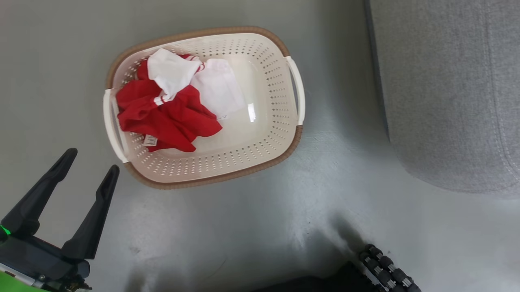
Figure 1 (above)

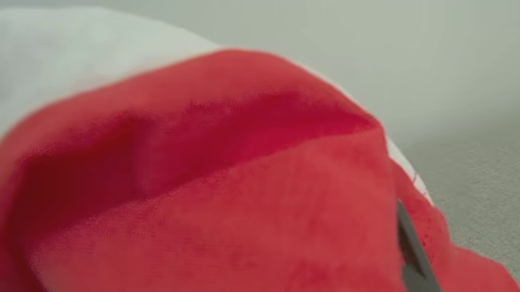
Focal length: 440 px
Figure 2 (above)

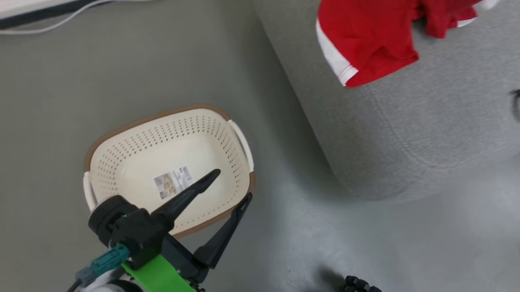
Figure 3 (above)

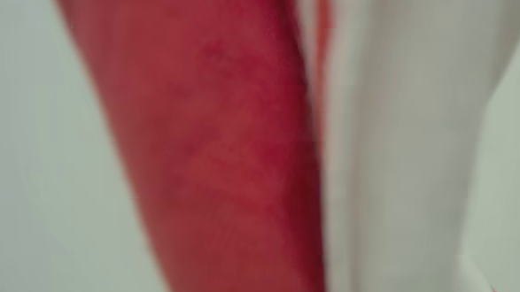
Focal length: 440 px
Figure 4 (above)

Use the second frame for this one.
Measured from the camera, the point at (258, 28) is 0.434 meters away.
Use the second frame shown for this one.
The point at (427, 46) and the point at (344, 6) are 0.124 meters apart.
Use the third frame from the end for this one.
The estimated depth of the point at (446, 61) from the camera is 0.515 meters.
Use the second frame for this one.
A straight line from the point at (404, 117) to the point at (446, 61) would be 0.085 meters long.
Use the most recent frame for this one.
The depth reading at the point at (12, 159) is 0.448 meters.
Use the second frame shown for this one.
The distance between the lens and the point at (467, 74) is 0.536 meters.
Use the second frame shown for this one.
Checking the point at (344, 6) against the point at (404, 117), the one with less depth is the point at (344, 6).
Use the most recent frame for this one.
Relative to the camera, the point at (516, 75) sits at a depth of 0.477 meters.
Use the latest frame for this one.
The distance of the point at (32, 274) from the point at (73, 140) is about 0.132 meters.
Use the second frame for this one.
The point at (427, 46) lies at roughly 0.495 meters from the camera.
